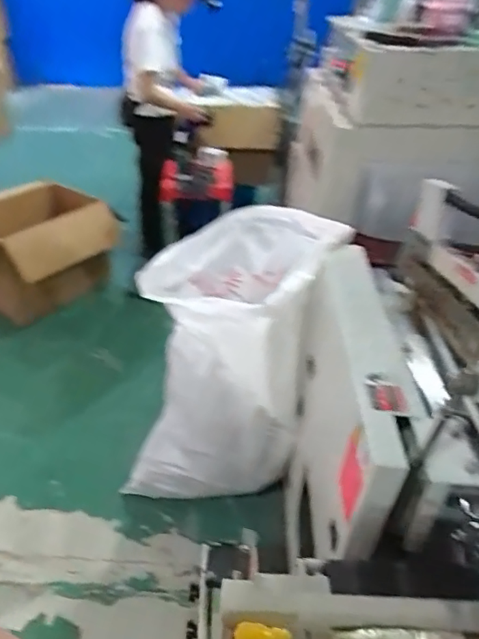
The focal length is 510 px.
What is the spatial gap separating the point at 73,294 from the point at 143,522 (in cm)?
104.0

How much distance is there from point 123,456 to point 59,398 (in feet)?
1.814

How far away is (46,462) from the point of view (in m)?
1.663

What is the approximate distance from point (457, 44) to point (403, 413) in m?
1.176

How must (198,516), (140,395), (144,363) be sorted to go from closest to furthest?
(198,516) → (140,395) → (144,363)

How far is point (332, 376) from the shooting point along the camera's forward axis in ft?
3.795

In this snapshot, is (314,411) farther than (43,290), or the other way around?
(43,290)

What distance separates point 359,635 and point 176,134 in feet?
7.820

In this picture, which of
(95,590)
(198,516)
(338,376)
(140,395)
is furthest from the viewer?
(140,395)

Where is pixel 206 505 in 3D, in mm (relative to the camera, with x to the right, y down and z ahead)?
(-99, 564, 1504)

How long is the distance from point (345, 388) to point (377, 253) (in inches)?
17.02

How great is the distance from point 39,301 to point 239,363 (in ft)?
4.282

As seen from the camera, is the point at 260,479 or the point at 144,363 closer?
the point at 260,479

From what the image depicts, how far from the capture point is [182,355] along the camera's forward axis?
4.206ft

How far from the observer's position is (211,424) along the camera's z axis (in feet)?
4.413

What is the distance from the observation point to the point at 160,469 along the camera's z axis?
1466mm

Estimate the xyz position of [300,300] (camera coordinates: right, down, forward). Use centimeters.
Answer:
(13.0, -3.7, 115.9)

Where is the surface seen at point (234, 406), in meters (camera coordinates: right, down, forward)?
(-0.013, 0.220, 1.278)

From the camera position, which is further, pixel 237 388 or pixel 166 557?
pixel 166 557

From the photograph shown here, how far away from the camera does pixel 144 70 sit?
8.177ft

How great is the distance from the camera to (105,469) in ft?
5.294

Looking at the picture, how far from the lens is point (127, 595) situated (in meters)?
1.271

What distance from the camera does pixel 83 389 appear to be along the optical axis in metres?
2.095
